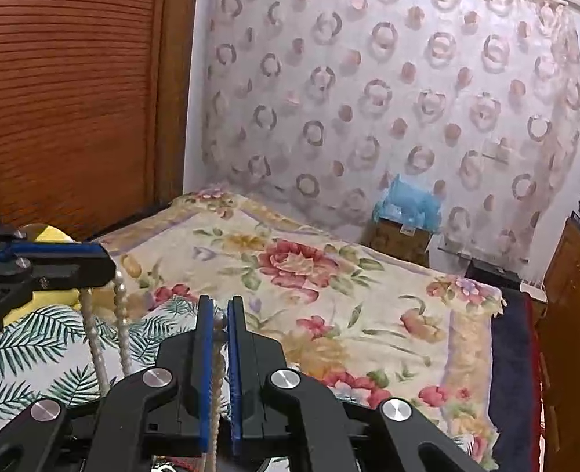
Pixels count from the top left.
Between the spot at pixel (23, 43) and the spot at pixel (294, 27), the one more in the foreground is the spot at pixel (23, 43).
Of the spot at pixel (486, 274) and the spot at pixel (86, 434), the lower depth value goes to the spot at pixel (86, 434).
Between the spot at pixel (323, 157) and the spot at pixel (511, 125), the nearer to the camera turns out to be the spot at pixel (511, 125).
